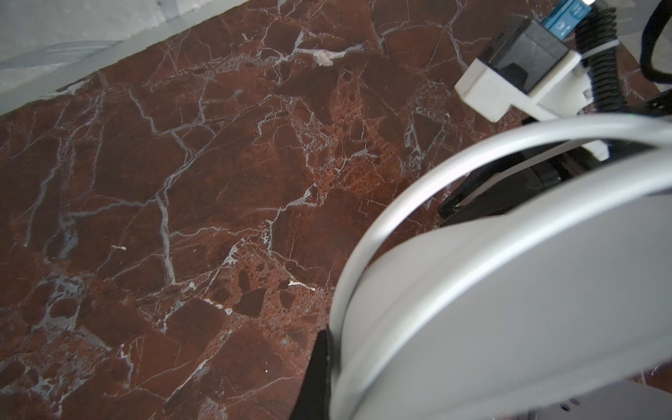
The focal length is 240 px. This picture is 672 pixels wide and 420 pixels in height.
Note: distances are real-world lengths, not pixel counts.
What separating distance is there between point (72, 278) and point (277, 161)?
20.4 centimetres

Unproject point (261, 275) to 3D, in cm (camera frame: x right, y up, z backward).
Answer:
(-7.2, -6.1, -23.2)

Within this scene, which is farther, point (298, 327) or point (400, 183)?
point (400, 183)

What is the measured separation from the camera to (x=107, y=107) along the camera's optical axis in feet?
0.769

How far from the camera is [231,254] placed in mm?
231

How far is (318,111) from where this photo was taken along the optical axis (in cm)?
27.0

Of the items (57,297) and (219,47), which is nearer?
(57,297)

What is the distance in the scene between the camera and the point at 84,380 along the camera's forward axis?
0.645 feet

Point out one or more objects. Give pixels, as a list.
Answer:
- white headband [509, 291]

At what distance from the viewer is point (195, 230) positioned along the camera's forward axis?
229mm

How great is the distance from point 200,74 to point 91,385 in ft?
0.938

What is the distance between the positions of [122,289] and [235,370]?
0.122 meters

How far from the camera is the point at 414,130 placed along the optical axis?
28.7 cm

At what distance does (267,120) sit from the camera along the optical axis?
0.259 metres

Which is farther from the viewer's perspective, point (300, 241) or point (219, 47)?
point (219, 47)

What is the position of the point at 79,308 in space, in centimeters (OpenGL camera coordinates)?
(-22.1, -8.1, -20.4)

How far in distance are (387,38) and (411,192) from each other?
0.307m

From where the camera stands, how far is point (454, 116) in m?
0.299
